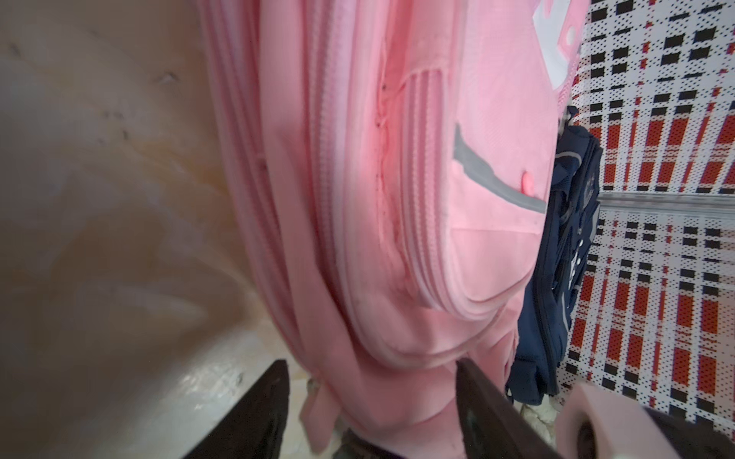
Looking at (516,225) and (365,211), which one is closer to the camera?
(365,211)

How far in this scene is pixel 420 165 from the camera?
8.0cm

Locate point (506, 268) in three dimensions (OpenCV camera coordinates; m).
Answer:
(0.082, 0.023, 0.155)

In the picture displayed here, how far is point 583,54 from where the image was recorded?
528 mm

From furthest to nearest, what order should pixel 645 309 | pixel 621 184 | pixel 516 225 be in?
pixel 621 184, pixel 645 309, pixel 516 225

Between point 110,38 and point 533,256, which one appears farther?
point 533,256

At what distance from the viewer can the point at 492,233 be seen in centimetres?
13.9

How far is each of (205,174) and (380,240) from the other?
0.07m

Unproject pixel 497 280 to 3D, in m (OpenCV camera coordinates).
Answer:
(0.073, 0.029, 0.147)

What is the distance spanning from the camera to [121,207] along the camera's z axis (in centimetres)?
7.8

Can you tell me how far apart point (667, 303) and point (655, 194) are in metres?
0.27

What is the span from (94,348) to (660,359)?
89.7cm

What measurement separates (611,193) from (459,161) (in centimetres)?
90.9

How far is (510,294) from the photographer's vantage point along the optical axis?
159 millimetres

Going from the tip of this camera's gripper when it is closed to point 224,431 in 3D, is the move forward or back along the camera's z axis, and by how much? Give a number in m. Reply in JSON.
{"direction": "back", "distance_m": 0.033}

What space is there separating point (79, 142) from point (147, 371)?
0.228 ft

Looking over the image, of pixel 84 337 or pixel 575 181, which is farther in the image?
pixel 575 181

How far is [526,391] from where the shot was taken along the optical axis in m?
0.37

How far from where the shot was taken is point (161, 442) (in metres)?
0.09

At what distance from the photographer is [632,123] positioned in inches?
22.92

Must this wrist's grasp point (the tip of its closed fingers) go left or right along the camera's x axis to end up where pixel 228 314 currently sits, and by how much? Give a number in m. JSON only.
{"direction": "left", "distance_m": 0.057}

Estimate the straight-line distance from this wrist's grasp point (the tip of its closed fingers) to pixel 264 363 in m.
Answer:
0.05

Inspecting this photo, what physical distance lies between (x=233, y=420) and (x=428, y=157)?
0.281ft

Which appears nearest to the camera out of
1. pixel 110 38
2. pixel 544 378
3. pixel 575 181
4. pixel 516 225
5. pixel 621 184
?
pixel 110 38

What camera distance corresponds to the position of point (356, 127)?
0.235ft

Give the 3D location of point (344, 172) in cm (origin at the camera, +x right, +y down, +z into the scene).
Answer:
(-0.7, -1.4, 7.4)

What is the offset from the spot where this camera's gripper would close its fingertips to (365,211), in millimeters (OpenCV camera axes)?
(-1, -55, -15)
